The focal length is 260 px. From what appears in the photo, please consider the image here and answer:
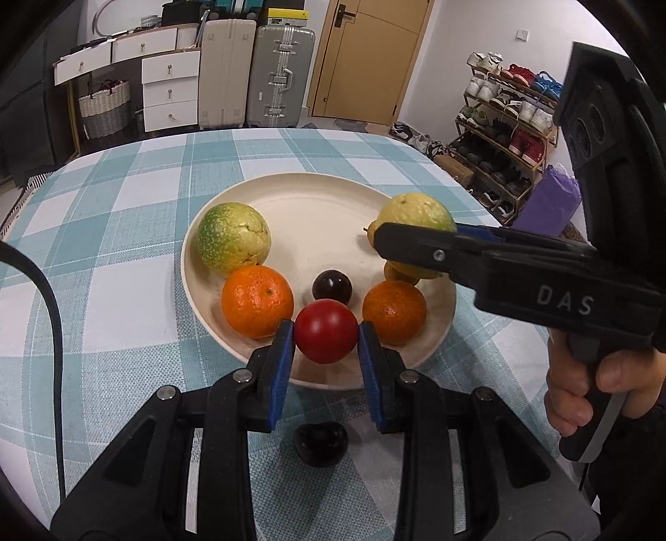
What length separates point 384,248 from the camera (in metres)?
0.124

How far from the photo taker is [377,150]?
469 millimetres

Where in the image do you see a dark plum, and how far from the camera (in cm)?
(332, 285), 18.1 cm

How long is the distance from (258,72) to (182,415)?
173.4 cm

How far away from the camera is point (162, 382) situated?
13.0cm

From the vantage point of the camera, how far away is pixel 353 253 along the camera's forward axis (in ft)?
0.794

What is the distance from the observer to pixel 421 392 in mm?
67

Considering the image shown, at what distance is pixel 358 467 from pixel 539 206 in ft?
5.913

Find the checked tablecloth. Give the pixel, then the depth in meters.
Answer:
(125, 233), 0.202 meters

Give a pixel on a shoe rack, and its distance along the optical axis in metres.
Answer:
[508,125], 1.341 metres

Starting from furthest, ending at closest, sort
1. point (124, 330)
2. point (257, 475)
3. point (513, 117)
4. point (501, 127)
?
point (501, 127) > point (513, 117) > point (124, 330) > point (257, 475)

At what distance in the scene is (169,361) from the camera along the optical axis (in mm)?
141

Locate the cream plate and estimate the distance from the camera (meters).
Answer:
(316, 200), 0.278 meters

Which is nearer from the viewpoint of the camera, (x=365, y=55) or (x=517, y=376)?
(x=517, y=376)

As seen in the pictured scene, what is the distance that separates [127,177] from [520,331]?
54.1 cm

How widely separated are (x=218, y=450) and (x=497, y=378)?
240 mm

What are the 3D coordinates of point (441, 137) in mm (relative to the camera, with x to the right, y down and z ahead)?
(1207, -1288, 2262)

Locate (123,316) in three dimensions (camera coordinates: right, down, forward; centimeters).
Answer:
(-15.8, 4.3, 15.0)

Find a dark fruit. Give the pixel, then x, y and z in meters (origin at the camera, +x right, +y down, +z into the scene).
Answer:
[321, 441], at (-0.003, 0.096, 0.111)

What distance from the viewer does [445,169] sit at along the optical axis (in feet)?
5.586

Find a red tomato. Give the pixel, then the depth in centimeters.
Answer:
[326,331], 11.3 centimeters

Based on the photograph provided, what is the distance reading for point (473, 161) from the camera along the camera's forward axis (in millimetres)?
1639
